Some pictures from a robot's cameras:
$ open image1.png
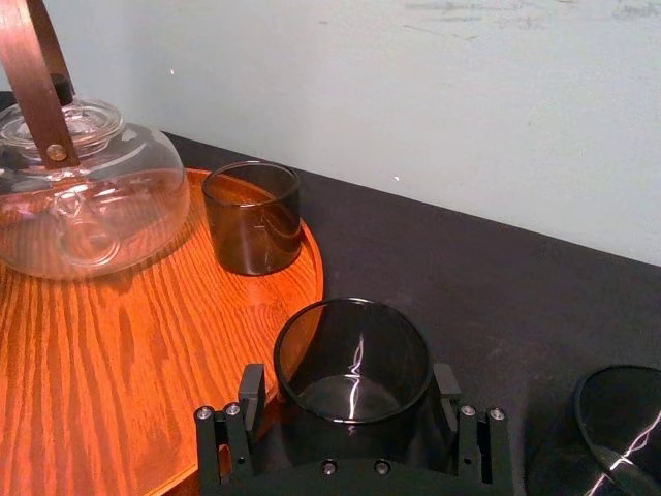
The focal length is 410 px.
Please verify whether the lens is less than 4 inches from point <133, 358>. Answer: no
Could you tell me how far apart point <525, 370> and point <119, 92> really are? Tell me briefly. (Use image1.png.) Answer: Between point <525, 370> and point <119, 92>, the distance is 22.6 inches.
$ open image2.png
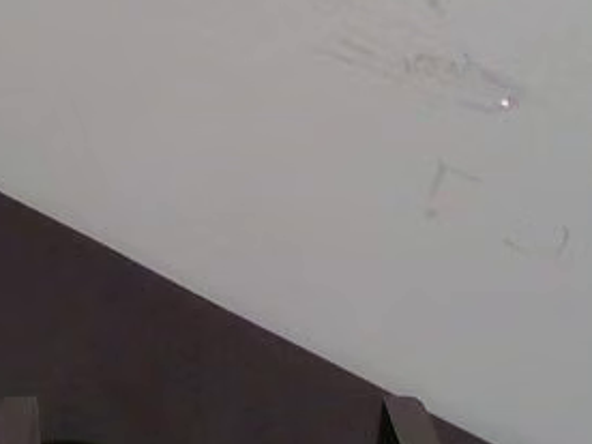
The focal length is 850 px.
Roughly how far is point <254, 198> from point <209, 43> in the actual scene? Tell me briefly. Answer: The distance separating point <254, 198> and point <209, 43> is roughly 3.1 inches.
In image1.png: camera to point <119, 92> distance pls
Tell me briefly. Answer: The depth of point <119, 92> is 21.2 inches.
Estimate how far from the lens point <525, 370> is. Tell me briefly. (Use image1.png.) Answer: Point <525, 370> sits 9.0 inches from the camera.
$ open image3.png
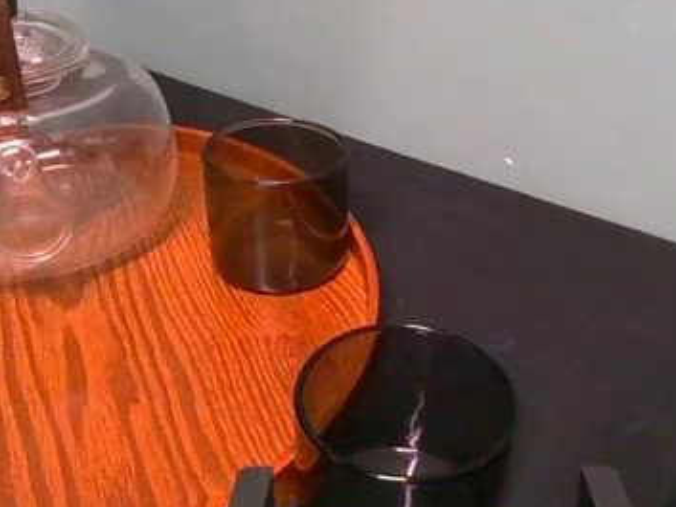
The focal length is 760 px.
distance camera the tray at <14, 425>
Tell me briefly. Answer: From the viewpoint of this photo, the tray at <14, 425> is 11.0 inches away.
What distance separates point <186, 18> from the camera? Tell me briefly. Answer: In camera coordinates, point <186, 18> has a depth of 22.1 inches.
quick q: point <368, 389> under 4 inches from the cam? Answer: no
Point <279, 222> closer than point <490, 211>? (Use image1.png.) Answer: yes
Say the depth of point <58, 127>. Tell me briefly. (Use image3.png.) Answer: Seen from the camera, point <58, 127> lies at a depth of 13.0 inches.
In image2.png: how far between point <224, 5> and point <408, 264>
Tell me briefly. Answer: The 3D distance between point <224, 5> and point <408, 264> comes to 6.0 inches.
